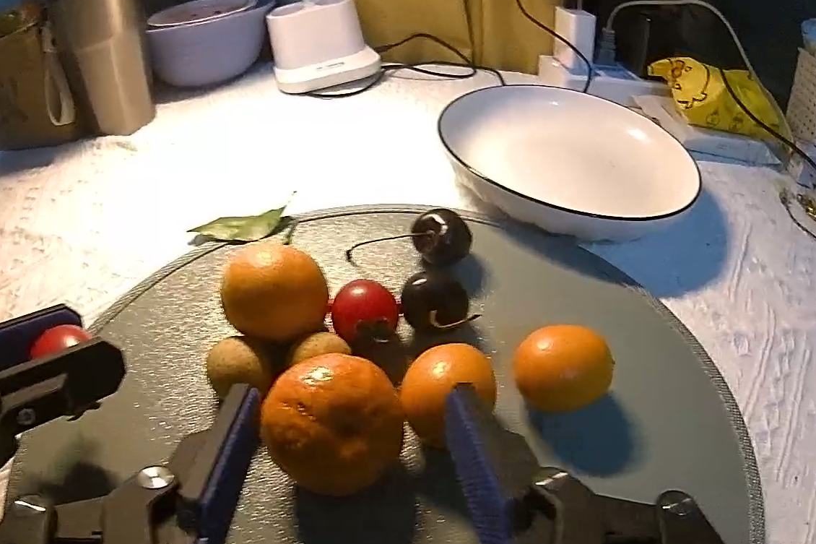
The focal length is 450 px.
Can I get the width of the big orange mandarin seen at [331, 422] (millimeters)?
42 millimeters
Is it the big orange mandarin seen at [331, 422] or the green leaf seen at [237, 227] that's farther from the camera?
the green leaf
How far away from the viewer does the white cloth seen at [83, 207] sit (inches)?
11.1 inches
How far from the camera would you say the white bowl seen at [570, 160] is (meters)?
0.269 meters
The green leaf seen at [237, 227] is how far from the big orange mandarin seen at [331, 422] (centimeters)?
15.6 centimeters
